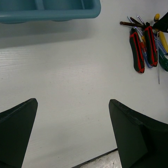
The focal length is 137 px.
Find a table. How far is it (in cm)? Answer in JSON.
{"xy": [72, 70], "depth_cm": 38.7}
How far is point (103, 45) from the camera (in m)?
0.43
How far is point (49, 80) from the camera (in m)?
0.36
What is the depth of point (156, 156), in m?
0.06
